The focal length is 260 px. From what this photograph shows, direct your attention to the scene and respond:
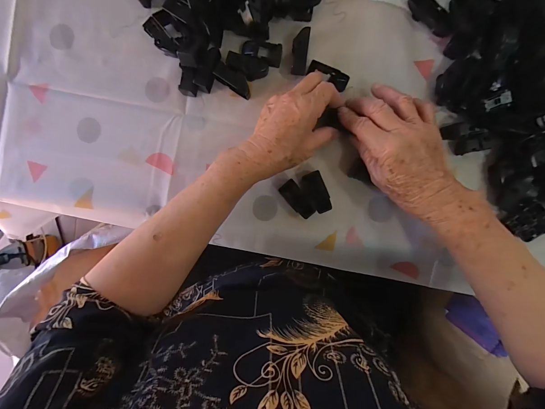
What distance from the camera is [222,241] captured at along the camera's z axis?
355 millimetres

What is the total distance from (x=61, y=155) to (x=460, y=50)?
1.671 ft

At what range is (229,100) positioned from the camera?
0.337m

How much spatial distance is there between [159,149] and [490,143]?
404mm

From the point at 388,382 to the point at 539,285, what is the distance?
0.515 feet

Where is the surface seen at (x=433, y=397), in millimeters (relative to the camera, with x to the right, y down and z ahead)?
(225, 270, 369)

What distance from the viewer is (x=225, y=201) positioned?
0.274 meters

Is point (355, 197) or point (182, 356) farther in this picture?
point (355, 197)

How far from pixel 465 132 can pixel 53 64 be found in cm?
51.7

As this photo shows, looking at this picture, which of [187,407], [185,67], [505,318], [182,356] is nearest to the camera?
[187,407]

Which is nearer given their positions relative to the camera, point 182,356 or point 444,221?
point 182,356

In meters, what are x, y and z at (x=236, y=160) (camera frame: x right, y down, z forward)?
(-0.037, -0.045, 0.272)

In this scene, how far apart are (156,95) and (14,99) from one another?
183 mm

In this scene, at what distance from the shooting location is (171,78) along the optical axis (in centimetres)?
33.5

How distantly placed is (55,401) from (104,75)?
341mm

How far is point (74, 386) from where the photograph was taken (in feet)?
0.608

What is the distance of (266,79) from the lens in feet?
1.092

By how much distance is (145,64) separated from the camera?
0.333 metres

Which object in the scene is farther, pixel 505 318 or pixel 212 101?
pixel 212 101

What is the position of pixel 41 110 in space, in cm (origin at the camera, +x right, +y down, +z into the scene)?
(-29.5, -12.0, 33.7)

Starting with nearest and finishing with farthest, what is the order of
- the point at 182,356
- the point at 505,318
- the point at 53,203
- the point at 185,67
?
the point at 182,356, the point at 505,318, the point at 185,67, the point at 53,203

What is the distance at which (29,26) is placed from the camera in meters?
0.334

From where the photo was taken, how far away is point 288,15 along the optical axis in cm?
32.6
